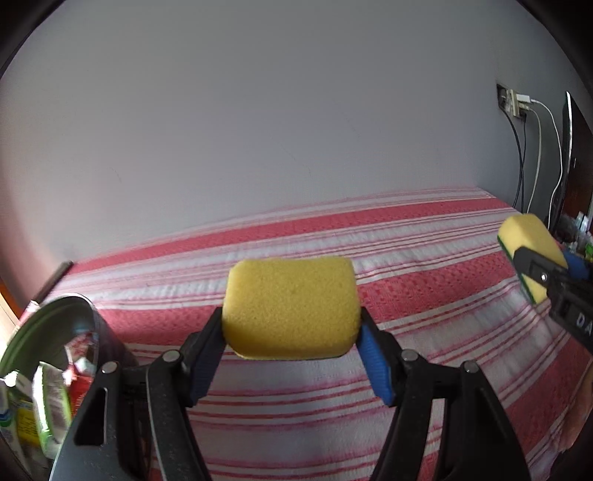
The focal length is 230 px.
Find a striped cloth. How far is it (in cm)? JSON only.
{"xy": [437, 283], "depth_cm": 19.7}
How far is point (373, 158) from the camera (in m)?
0.365
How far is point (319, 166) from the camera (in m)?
0.365
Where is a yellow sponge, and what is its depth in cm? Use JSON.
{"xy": [282, 308], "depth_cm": 10.1}
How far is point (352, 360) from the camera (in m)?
0.151
